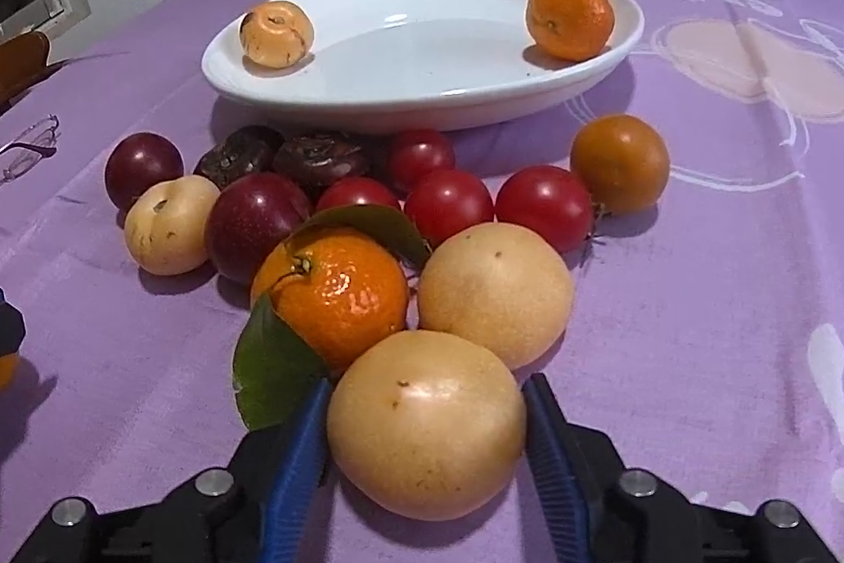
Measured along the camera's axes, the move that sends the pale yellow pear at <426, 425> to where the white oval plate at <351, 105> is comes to 2.8 centimetres left, 9.3 centimetres up and 8.4 centimetres forward.
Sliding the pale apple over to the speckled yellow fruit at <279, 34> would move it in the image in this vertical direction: up.
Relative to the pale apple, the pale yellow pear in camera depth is closer.
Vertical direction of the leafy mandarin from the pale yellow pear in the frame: up
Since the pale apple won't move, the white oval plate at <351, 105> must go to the left in the image to meet it.
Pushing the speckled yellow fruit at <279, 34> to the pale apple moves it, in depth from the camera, closer
